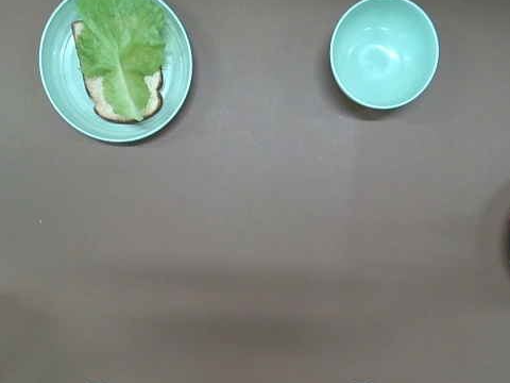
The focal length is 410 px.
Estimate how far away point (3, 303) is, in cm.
60.0
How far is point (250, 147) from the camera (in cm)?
56.9
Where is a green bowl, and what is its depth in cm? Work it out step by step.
Location: (385, 40)
Endpoints: (329, 52), (438, 52)
Size in pixels = 438 - 329 = 109 px
Actual size ≈ 13.7 cm
Distance = focal length * actual size / size in pixels = 410 * 13.7 / 109 = 51.5 cm
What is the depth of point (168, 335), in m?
0.603
